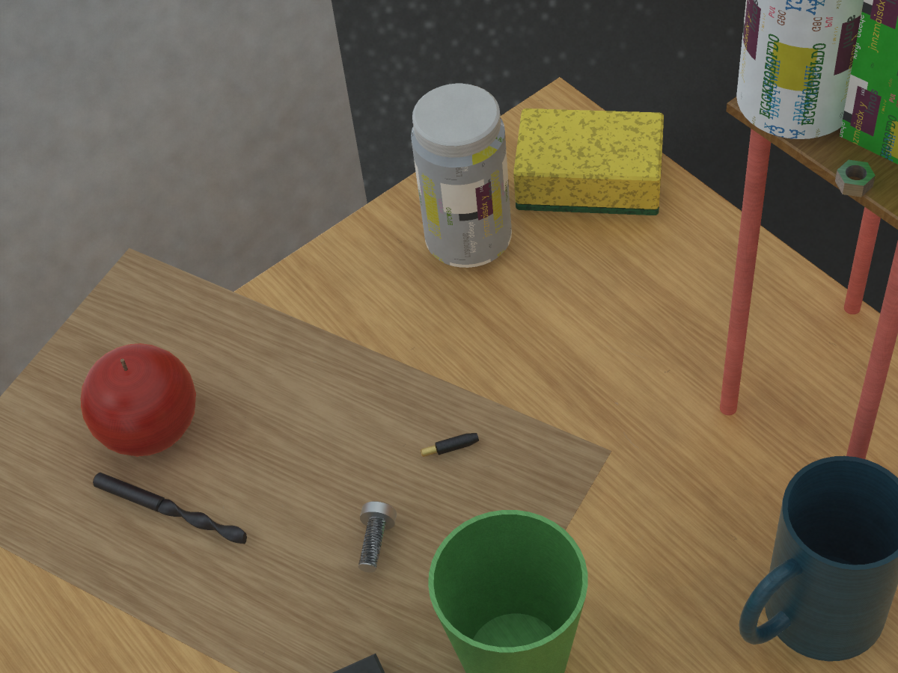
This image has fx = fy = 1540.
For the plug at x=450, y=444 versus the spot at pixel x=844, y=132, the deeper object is the plug at x=450, y=444.
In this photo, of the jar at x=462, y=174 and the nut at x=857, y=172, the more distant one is the jar.
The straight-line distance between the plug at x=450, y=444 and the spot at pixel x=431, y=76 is 1.20 metres.
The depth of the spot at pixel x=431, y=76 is 2.14 metres.
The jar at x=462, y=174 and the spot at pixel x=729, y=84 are 1.14 metres apart.
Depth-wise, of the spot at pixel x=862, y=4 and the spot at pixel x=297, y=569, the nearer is the spot at pixel x=862, y=4.
